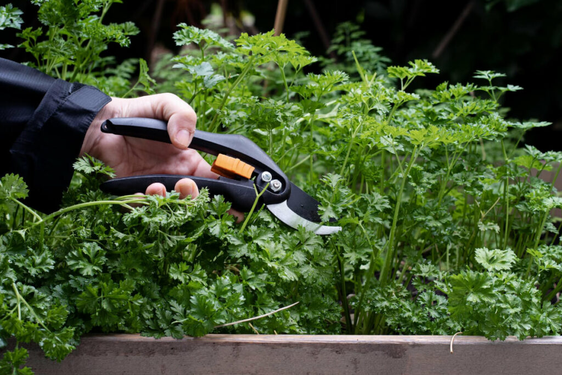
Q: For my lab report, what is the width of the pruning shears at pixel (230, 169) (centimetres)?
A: Around 4.8 centimetres across.
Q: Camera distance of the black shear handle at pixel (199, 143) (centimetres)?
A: 56.7 centimetres.
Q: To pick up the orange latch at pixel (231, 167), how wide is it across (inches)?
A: Probably around 0.6 inches.
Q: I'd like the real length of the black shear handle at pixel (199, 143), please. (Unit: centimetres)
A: It measures roughly 15.2 centimetres.
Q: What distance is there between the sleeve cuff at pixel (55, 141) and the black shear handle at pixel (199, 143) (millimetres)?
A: Somewhere around 119 millimetres.
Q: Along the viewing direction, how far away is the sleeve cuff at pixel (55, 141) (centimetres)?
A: Roughly 58.1 centimetres.
